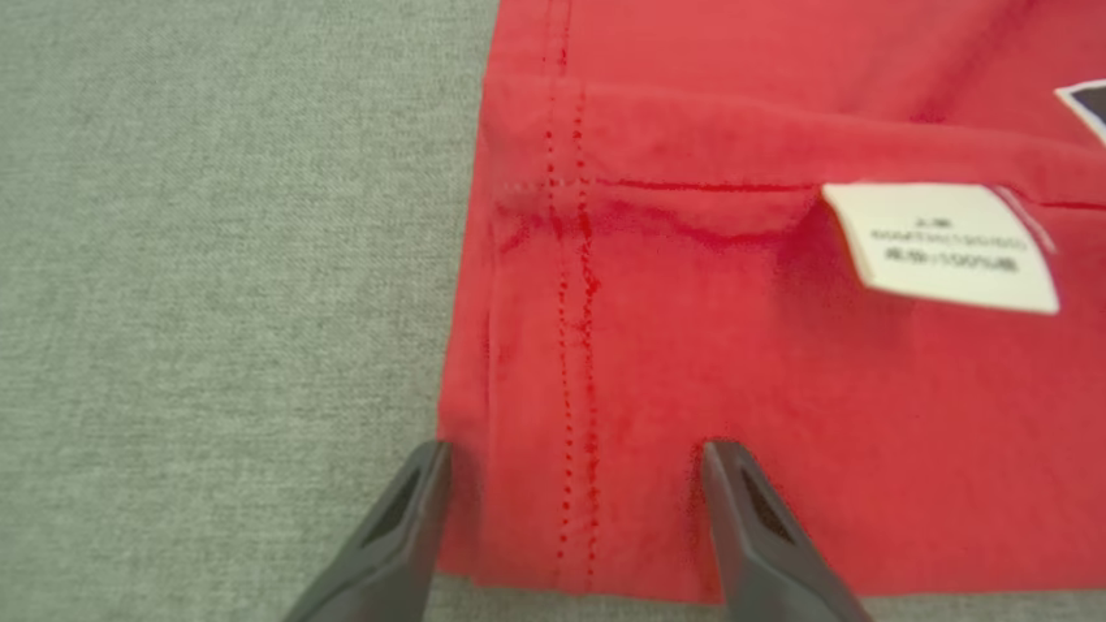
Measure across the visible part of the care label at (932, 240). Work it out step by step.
Actual size ~ 2.6 cm
Edges: (843, 230), (1042, 253)
Size in the image = sqrt((1042 - 843)**2 + (253 - 230)**2) = 200 px
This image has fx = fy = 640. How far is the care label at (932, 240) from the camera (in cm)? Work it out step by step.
Distance = focal length * actual size / size in the image = 640 * 2.6 / 200 = 8.3 cm
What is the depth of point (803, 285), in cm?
11.4
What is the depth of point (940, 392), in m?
0.107
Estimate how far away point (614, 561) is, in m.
0.099
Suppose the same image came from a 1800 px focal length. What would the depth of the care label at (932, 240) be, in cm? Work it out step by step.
Distance = focal length * actual size / size in the image = 1800 * 2.6 / 200 = 23.4 cm
